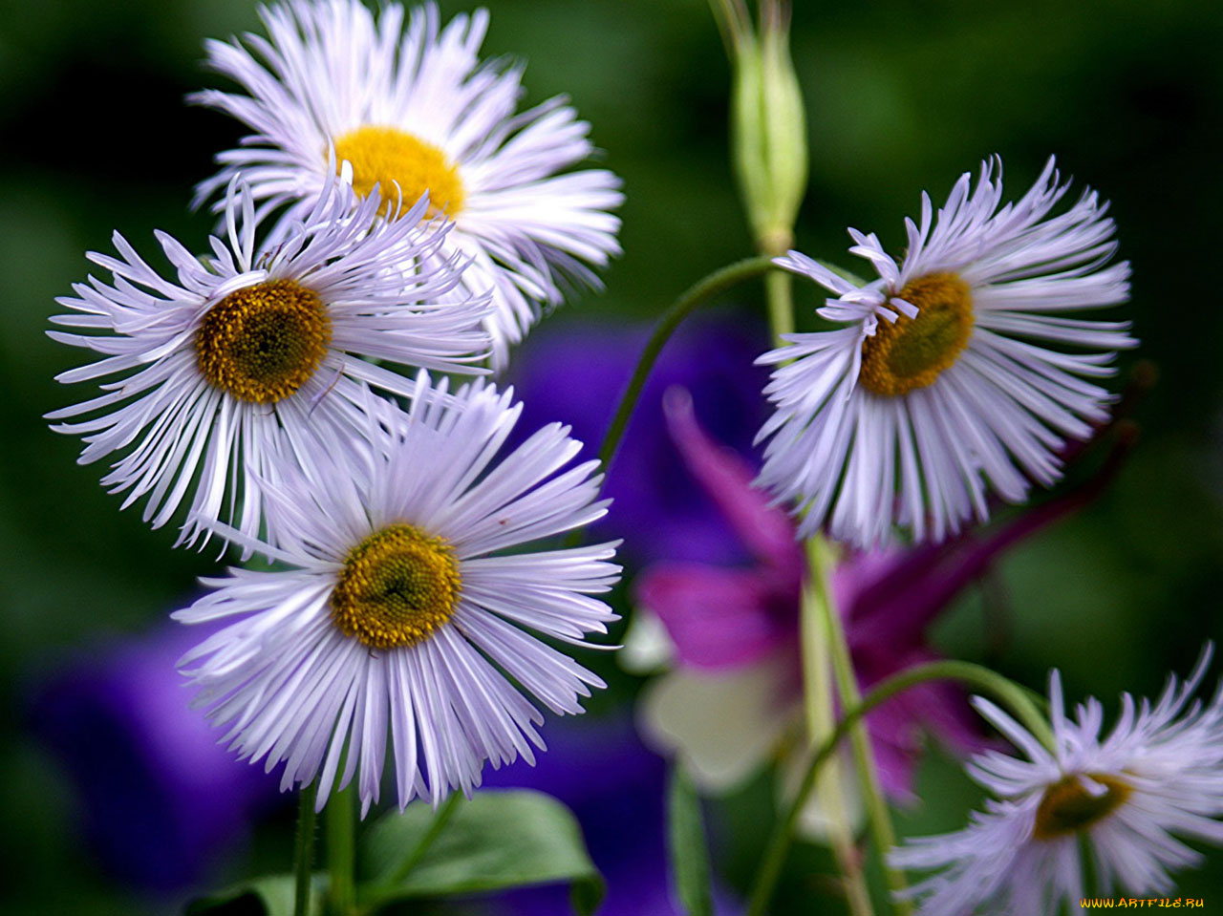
[request] Need depth of the flower disc florets at [263, 340] from the camera. Reply in plain English.
[reply] I'd estimate 19.2 centimetres.
[request] Pick the farther one: the spot at pixel [261, 676] or the green stem at [859, 731]. Reply in plain English.
[reply] The green stem at [859, 731].
[request] Depth estimate for the flower with brown center at [410, 603], please. Reply in plain English.
[reply] Maybe 19.1 centimetres.
[request] Could you estimate how far the spot at pixel [196, 455] is from the camera? Reply in plain English.
[reply] It's 19.1 centimetres away.
[request] What's the depth of the spot at pixel [1035, 369] in this frame? Reply in plain English.
[reply] 21.4 centimetres.
